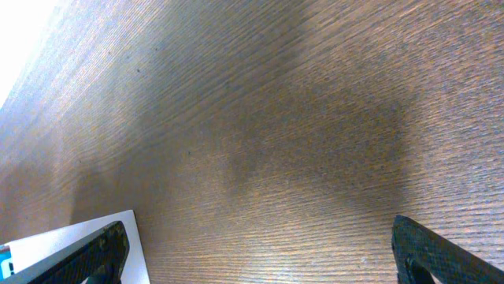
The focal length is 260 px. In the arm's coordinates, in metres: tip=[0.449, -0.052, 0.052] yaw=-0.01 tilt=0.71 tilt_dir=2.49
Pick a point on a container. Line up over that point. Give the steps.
Container: at (63, 236)
Going straight down, the gripper lands at: (311, 200)
Gap right in the image ≈ -0.187 m
Gap up in the image ≈ -0.047 m
Image right, in the arm's axes = (cos(yaw), sin(yaw)) = (cos(-0.01), sin(-0.01)) = (1.000, -0.010)
Image up, in the arm's axes = (-sin(yaw), cos(yaw)) = (0.010, 1.000)
Move = gap right · image right + gap up · image up = -0.187 · (1.000, -0.010) + (-0.047) · (0.010, 1.000) = (-0.187, -0.045) m
Goal = tip + move = (0.449, -0.052) + (-0.187, -0.045) = (0.262, -0.097) m
Length of the move = √((-0.187)² + (-0.045)²) = 0.192 m
Lined up to begin with (within 0.02 m)? 0.192 ≥ 0.02, so no
